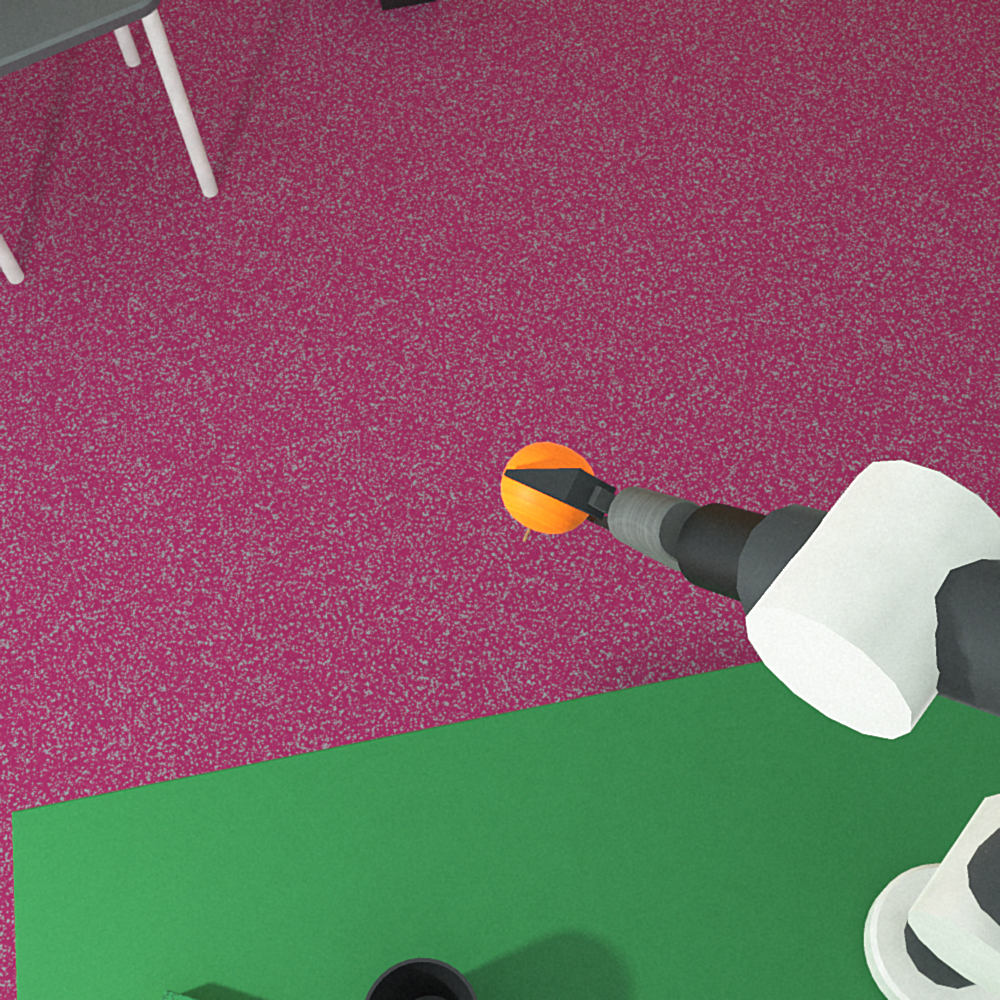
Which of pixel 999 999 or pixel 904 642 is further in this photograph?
pixel 999 999

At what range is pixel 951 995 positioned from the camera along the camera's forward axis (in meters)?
1.073

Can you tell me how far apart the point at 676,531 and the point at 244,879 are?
1.896 ft

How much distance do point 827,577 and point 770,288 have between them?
1.815 meters

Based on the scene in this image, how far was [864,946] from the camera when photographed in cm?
112.2

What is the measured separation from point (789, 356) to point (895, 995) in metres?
1.408

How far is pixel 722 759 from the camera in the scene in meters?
1.204

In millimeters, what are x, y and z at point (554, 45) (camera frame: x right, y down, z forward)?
(105, -879, 2684)

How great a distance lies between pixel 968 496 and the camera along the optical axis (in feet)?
2.174

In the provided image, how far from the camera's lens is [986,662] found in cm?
63.4

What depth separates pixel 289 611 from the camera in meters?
2.151

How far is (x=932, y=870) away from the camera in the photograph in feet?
3.667

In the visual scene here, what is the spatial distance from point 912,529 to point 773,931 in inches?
23.14

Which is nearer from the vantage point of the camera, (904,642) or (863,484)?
(904,642)

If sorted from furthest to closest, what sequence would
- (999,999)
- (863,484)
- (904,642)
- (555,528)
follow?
(999,999) → (555,528) → (863,484) → (904,642)

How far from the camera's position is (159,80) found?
8.817 feet

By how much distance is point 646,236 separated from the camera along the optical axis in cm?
245.9

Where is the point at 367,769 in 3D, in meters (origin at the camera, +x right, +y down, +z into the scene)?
(-0.116, 0.236, 1.214)

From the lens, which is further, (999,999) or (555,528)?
(999,999)

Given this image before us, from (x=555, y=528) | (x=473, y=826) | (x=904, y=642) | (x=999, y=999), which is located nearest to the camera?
(x=904, y=642)

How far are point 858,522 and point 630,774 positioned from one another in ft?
1.913

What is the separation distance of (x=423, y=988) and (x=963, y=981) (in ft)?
1.363

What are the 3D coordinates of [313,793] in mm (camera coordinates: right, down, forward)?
(-162, 255, 1206)
